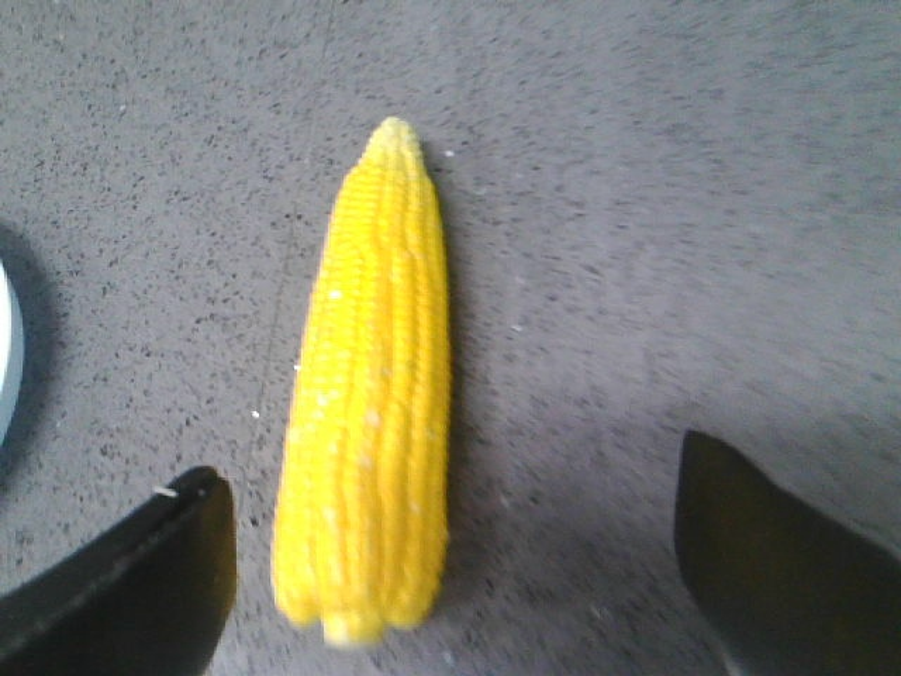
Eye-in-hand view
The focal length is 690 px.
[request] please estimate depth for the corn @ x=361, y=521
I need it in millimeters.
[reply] 191 mm.
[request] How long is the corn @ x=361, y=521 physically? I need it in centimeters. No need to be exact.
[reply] 19 cm.
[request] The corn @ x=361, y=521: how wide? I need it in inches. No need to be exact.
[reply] 2 in.
